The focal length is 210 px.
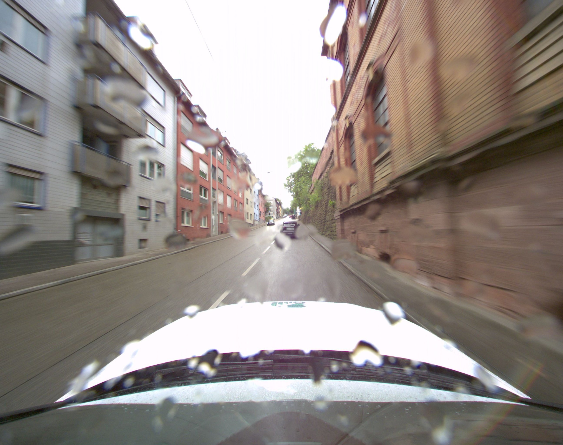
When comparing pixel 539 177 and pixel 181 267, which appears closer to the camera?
pixel 539 177

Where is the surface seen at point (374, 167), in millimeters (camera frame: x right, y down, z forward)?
(3293, -1954, 7804)

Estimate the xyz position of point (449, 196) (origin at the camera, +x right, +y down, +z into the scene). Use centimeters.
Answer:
(304, -44, 390)

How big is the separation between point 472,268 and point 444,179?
1.61m

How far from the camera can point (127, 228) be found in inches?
454

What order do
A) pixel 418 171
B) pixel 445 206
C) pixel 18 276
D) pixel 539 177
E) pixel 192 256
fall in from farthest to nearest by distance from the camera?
pixel 192 256 > pixel 18 276 > pixel 418 171 > pixel 445 206 > pixel 539 177

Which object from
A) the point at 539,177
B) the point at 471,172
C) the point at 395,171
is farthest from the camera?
the point at 395,171

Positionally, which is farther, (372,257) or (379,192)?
(372,257)

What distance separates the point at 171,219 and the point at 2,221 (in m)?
9.16

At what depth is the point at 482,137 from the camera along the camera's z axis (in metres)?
2.99

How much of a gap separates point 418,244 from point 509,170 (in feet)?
7.09

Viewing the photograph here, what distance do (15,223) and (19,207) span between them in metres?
0.52

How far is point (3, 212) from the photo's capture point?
6.61 meters

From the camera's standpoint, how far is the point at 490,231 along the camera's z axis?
3.25m

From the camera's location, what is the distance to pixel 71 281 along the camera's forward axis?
6.76 meters

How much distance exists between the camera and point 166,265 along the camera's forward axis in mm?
8618

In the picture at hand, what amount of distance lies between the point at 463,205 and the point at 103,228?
13921mm

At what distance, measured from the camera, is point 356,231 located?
9.68 m

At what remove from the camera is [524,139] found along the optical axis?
2.58 meters

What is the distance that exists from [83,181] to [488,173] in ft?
44.7

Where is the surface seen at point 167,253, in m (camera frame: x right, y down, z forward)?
(-6.97, 1.86, 12.41)

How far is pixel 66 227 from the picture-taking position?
841 cm

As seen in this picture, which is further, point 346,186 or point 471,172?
point 346,186
